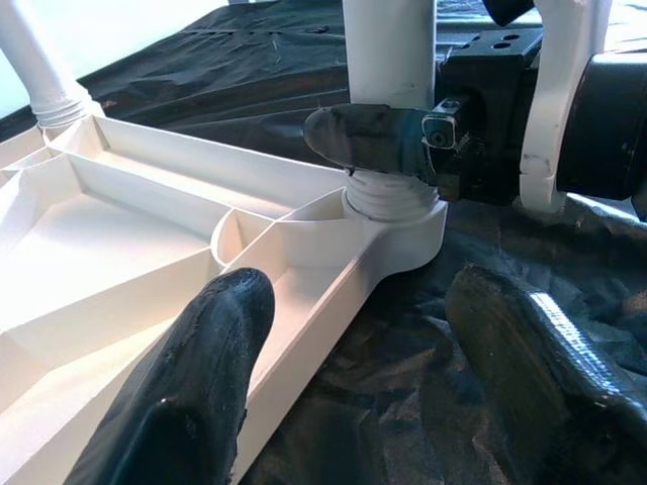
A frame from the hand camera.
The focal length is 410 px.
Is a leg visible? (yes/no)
yes
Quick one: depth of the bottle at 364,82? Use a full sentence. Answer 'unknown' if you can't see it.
unknown
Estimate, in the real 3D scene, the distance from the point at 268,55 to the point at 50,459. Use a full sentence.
The segment joining the point at 268,55 and the point at 50,459 has a length of 46.5 cm.
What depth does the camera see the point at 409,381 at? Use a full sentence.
Along the camera's viewing axis, the point at 409,381 is 17.5 cm out.
